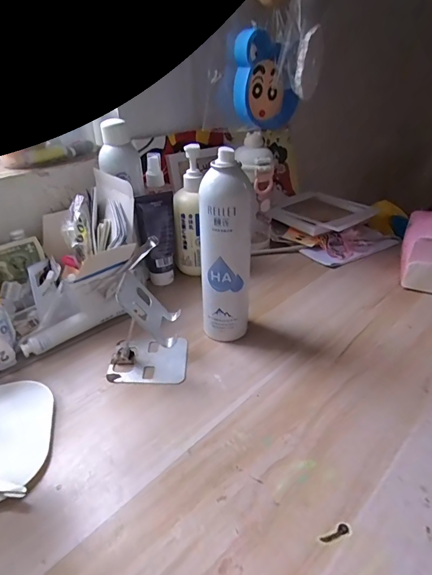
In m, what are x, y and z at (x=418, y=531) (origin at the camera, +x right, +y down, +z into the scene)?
(0.158, 0.190, 0.288)

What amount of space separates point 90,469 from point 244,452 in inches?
5.48

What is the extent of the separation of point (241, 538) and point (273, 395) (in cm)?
14.5

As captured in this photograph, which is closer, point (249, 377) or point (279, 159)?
point (249, 377)

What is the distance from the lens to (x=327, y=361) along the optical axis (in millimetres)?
444

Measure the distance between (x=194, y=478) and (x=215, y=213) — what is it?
0.827 ft

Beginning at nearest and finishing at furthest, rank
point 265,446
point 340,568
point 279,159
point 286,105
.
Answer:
point 340,568, point 265,446, point 286,105, point 279,159

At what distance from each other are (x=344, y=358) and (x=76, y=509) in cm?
32.2

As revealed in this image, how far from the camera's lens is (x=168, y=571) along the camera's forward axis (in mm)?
264

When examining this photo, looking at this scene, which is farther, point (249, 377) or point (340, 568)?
point (249, 377)

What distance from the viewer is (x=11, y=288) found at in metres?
0.441

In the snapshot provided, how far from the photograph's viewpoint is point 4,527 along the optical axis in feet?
0.950

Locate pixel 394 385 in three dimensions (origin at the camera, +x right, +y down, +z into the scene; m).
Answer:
(0.200, 0.109, 0.412)

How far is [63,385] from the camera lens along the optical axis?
41.0cm

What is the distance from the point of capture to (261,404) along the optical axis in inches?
15.39

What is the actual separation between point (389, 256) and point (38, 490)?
61.5 centimetres

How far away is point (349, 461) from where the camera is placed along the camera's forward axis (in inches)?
13.24

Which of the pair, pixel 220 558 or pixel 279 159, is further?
pixel 279 159

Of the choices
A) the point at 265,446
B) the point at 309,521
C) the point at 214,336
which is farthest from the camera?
the point at 214,336

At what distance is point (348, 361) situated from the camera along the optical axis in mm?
443

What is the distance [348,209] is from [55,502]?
0.712 meters

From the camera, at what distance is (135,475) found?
32.4cm

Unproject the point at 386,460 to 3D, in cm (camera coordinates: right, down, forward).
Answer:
(15.5, 15.8, 33.6)
